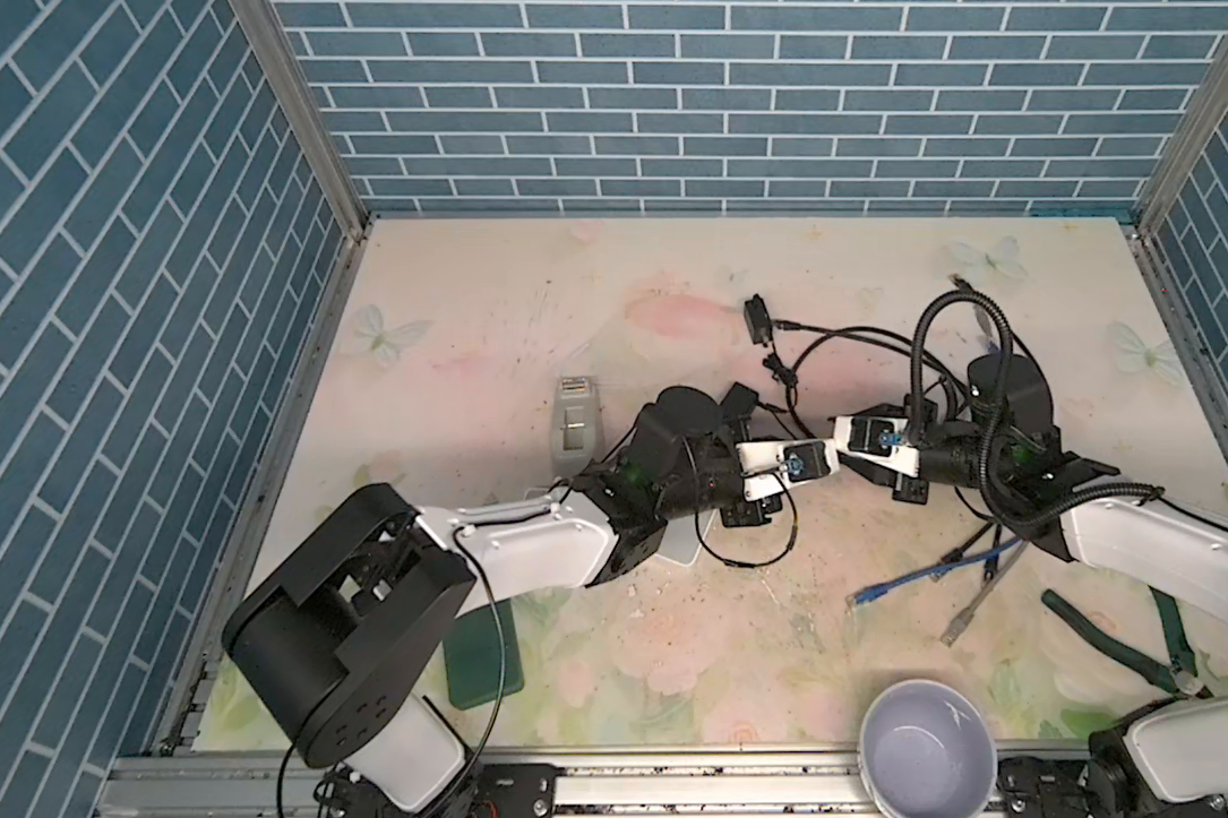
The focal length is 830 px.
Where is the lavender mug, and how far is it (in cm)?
(929, 750), 78.1 cm
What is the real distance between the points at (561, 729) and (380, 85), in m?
0.809
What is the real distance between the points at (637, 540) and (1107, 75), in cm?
86.3
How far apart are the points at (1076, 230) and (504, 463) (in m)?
0.885
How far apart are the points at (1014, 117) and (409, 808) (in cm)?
103.3
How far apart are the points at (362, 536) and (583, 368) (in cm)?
59.8
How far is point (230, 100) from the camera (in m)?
0.970
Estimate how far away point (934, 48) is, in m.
1.058
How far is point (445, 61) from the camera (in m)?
1.074
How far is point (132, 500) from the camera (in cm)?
80.6
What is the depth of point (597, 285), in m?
1.162
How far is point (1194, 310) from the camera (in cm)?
118.6
